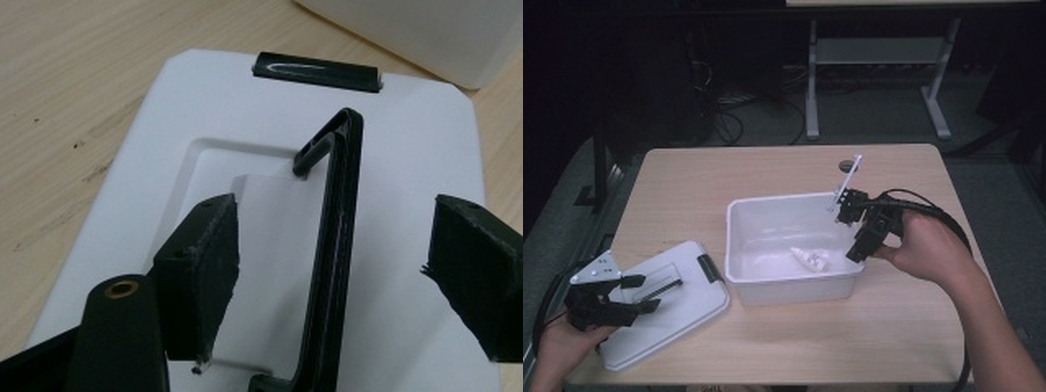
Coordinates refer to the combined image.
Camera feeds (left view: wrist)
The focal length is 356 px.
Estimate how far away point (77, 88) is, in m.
0.221
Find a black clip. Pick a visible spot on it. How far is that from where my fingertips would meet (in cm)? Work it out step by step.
Where the fingertips would meet: at (334, 220), depth ≈ 11.4 cm
Black clip: at (317, 72), depth ≈ 19.3 cm
Ahead = object depth - fingertip depth = 19.3 - 11.4 = 7.9 cm
Right of the fingertips ≈ -0.2 cm
Down from the fingertips ≈ -7.5 cm
Straight-line distance = √(ahead² + right² + down²) = √(7.9² + (-0.2)² + (-7.5)²) = 10.9 cm
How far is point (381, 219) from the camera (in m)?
0.161
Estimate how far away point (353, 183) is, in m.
0.108
